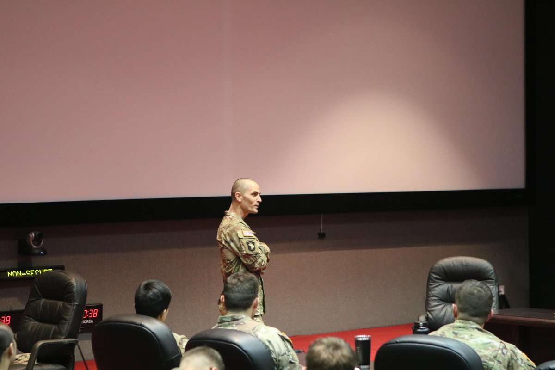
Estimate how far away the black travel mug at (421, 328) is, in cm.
789.6
